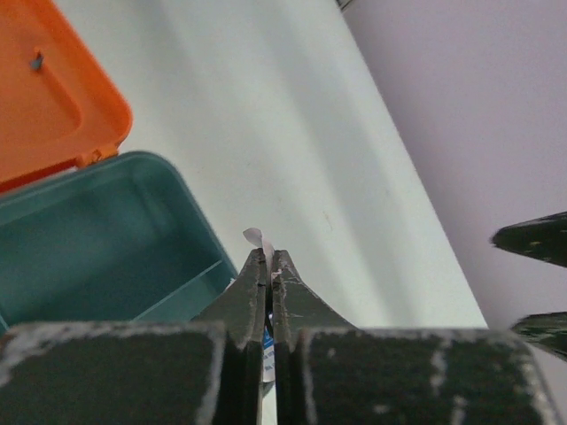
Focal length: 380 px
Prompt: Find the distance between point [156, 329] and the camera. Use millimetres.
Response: 34

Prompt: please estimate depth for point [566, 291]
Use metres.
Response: 0.597

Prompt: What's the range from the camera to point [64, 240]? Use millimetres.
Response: 195

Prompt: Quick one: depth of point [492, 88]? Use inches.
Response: 22.2

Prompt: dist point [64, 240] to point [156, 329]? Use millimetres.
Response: 191

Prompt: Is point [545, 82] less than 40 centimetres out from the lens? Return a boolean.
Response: false

